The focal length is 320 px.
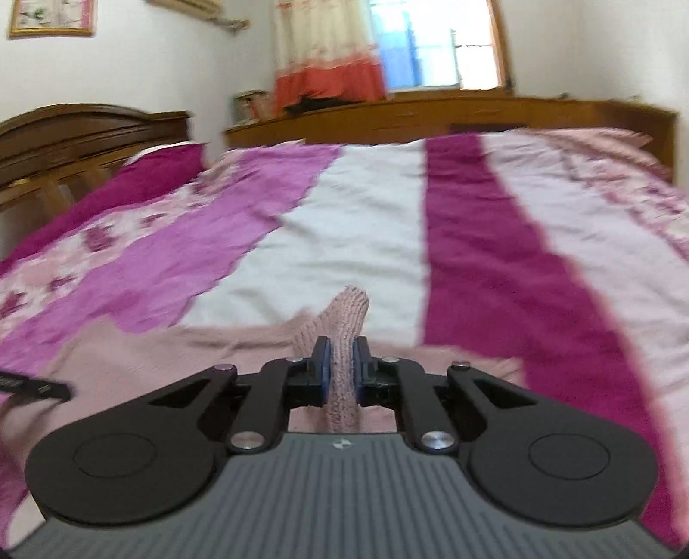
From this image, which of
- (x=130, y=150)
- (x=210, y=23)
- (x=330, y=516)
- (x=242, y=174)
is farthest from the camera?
(x=210, y=23)

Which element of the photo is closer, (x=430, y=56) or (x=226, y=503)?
(x=226, y=503)

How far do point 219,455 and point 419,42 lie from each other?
10.231 ft

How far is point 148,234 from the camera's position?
73.9 centimetres

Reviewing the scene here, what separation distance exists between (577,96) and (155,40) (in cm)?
340.8

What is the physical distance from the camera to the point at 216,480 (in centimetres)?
4.3

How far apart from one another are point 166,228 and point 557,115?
249.2 centimetres

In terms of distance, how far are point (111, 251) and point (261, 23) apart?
2.70m

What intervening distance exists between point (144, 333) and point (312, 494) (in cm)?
36.2

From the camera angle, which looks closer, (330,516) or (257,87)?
(330,516)

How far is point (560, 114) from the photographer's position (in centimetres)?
173.3

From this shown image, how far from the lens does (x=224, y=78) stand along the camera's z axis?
2.31 meters

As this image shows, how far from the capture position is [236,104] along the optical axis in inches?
96.30

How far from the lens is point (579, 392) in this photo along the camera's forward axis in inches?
6.37

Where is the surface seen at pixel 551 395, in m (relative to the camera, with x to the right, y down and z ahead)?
(0.140, 0.086, 0.170)

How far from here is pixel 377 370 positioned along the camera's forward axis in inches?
3.93

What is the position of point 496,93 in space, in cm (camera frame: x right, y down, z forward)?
(120.2, -137.5, 202.8)

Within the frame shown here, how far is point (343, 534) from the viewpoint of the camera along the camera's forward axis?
34 millimetres

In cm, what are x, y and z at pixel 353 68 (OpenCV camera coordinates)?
(8.8, -157.4, 217.0)

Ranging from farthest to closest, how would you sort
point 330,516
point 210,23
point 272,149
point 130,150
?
point 210,23 → point 130,150 → point 272,149 → point 330,516

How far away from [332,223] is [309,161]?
1.788ft

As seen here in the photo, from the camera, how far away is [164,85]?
1.65 m
